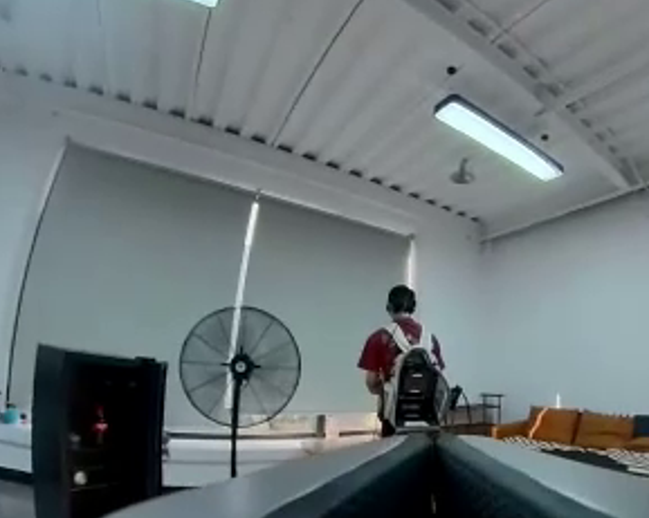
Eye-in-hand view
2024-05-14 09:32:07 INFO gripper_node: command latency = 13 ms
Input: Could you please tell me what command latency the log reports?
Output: 13 ms
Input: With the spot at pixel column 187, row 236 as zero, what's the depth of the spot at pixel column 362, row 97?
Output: -0.67 m
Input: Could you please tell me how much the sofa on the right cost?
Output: I'm sorry, but I can't tell the sofa's price from a photo.
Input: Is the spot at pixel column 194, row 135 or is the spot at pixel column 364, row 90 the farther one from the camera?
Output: The spot at pixel column 194, row 135
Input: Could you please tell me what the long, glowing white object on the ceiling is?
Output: It is a ceiling light fixture.
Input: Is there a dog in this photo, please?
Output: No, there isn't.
